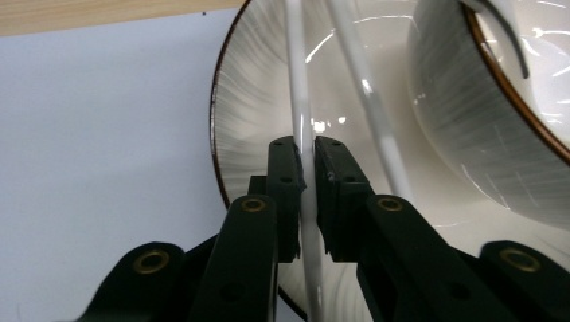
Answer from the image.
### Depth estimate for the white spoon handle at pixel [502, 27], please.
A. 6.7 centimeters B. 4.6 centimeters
A

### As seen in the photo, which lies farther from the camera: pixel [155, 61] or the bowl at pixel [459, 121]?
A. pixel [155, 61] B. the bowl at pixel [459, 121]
A

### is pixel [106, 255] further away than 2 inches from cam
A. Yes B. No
A

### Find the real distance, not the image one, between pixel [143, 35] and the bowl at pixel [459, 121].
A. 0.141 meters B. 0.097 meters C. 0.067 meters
A

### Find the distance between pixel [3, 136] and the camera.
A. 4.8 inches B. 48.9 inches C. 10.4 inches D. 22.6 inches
A

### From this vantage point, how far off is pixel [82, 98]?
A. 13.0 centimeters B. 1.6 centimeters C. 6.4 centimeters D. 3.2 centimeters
A

